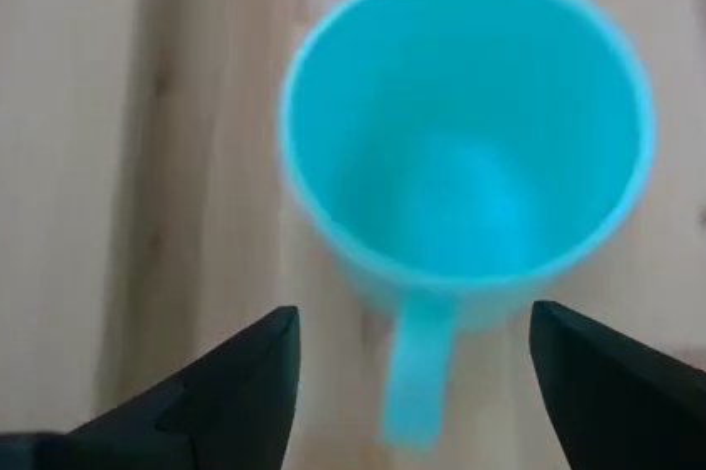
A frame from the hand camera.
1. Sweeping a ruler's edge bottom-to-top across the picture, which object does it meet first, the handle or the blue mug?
the handle
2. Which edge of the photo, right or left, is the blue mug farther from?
left
